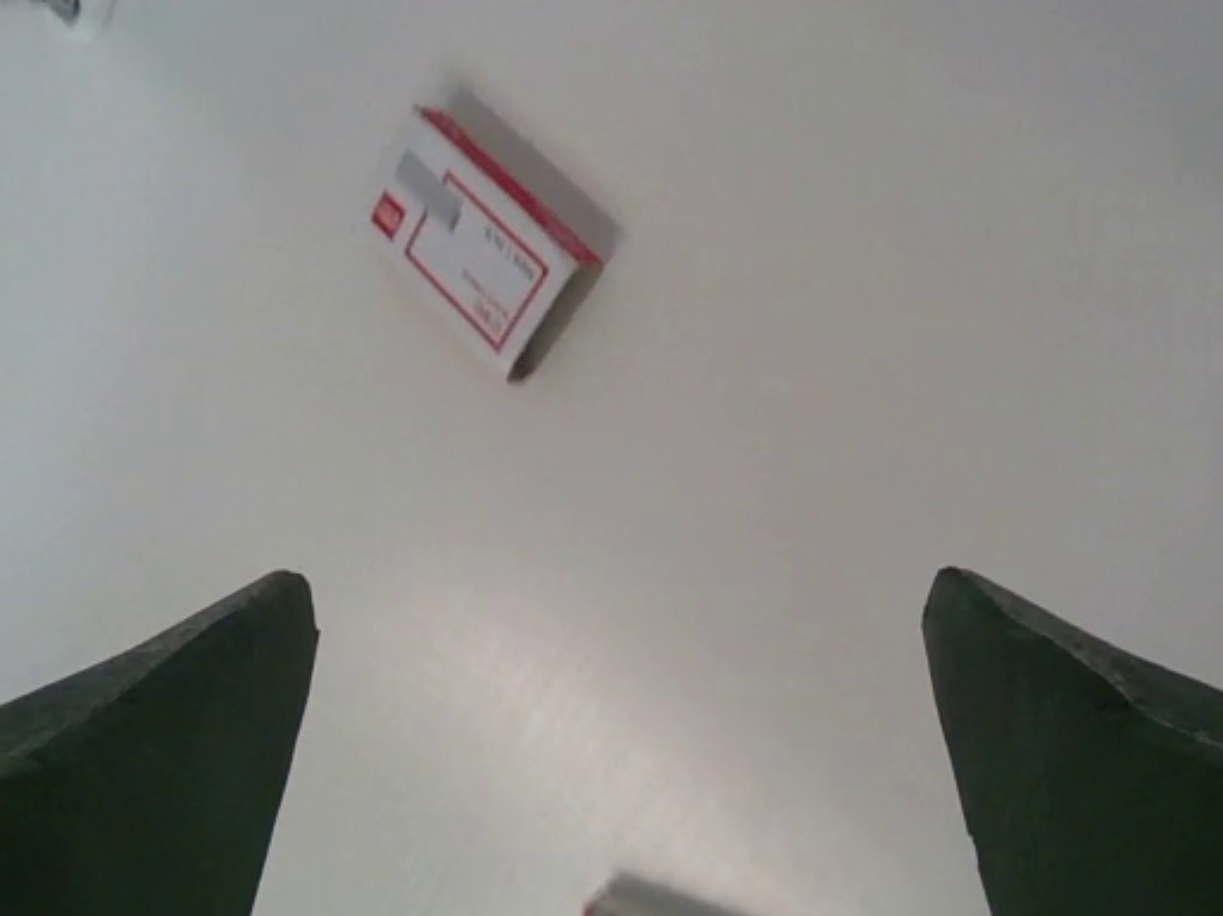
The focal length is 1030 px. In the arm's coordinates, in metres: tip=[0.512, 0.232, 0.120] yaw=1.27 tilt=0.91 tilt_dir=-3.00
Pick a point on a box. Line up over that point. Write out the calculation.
Box: pixel (477, 243)
Where the gripper would land: (832, 507)
Offset right in the picture ≈ -0.094 m
Offset up in the picture ≈ 0.065 m
Picture right, in the arm's axes = (cos(yaw), sin(yaw)) = (cos(1.27), sin(1.27)) = (0.296, 0.955)
Picture up, in the arm's axes = (-sin(yaw), cos(yaw)) = (-0.955, 0.296)
Move = offset right · picture right + offset up · picture up = -0.094 · (0.296, 0.955) + 0.065 · (-0.955, 0.296) = (-0.090, -0.071) m
Goal = tip + move = (0.512, 0.232) + (-0.090, -0.071) = (0.422, 0.161) m
Distance to move = √((-0.090)² + (-0.071)²) = 0.115 m
Already lined up (within 0.02 m)? 0.115 ≥ 0.02, so no
